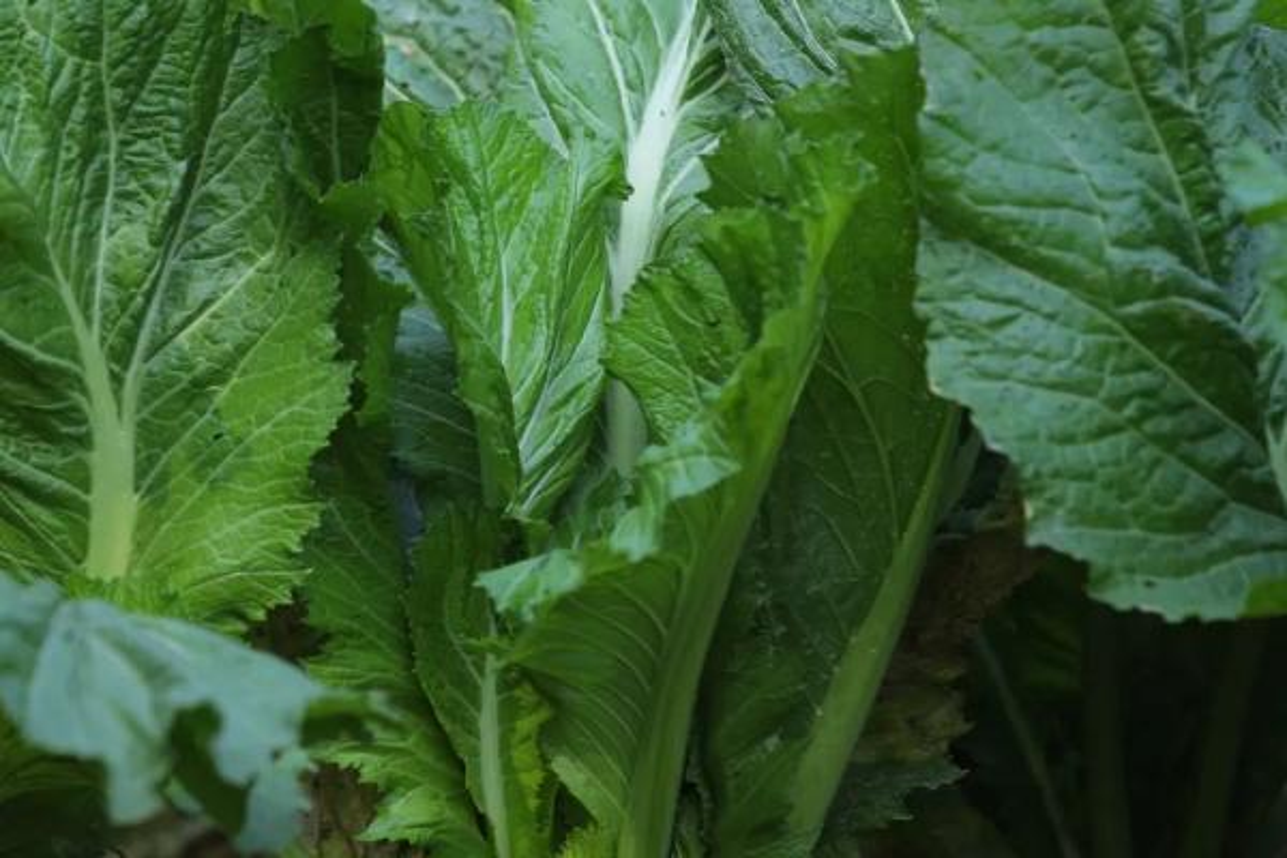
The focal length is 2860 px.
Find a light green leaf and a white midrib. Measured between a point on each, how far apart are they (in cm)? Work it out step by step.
Light green leaf: pixel (505, 286), depth: about 114.0 cm
White midrib: pixel (106, 449), depth: about 115.0 cm
Offset across the image: about 17.3 cm
Depth offset = 115.0 - 114.0 = 1.0 cm
Distance = sqrt(offset across the image^2 + depth offset^2) = sqrt(17.3^2 + 1.0^2) = 17.3 cm
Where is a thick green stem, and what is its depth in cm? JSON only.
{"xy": [867, 655], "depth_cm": 115.3}
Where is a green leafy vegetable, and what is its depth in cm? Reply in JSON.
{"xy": [683, 507], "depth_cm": 104.4}
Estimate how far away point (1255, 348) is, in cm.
106.3
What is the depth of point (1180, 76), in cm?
108.2
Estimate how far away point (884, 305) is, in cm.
110.6
